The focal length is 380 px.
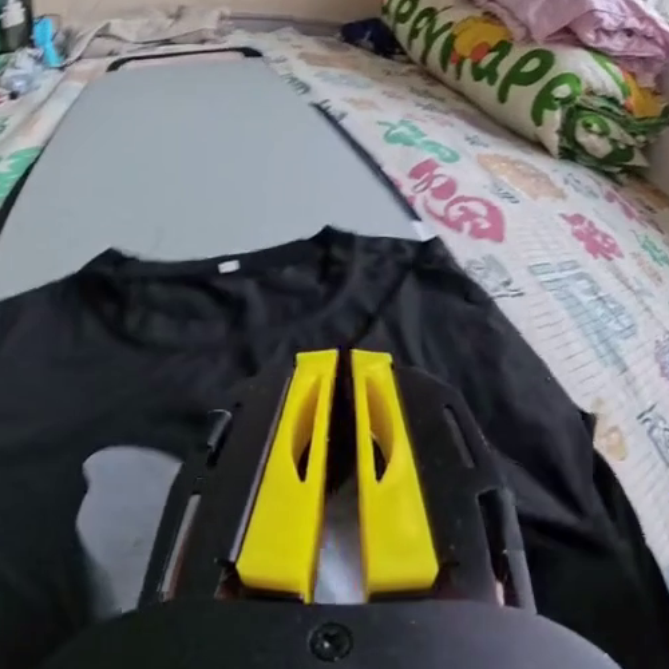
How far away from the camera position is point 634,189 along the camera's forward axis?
1142 millimetres

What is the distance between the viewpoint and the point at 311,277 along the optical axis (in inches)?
16.75

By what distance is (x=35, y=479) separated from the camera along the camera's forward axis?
0.238 meters

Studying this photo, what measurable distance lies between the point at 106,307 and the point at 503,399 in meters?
0.418

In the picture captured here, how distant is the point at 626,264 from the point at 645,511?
0.597m

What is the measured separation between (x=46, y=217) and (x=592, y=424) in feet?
2.524

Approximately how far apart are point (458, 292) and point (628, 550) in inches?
13.87

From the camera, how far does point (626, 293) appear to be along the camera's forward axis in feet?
1.972

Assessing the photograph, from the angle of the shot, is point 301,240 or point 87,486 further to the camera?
point 301,240

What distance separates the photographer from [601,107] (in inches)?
36.22

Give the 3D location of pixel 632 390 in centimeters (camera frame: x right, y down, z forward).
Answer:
(42.8, 7.6, 43.6)

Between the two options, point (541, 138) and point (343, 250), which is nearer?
point (343, 250)

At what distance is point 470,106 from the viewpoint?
119.5cm

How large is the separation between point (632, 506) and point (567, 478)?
12.0 cm

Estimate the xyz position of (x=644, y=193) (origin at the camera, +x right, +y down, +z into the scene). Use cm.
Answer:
(123.3, -57.7, 113.7)

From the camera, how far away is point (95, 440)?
0.271m

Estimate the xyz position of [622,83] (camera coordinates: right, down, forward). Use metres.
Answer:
(0.982, -0.873, 0.889)

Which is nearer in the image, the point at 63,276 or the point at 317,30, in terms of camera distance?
the point at 63,276

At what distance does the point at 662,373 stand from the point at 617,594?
0.402 meters

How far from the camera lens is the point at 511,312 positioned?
1.565 ft

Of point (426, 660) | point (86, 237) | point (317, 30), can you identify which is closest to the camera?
point (426, 660)

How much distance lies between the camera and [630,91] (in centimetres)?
91.4

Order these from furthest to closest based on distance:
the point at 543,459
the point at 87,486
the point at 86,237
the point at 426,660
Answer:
the point at 86,237 → the point at 543,459 → the point at 87,486 → the point at 426,660
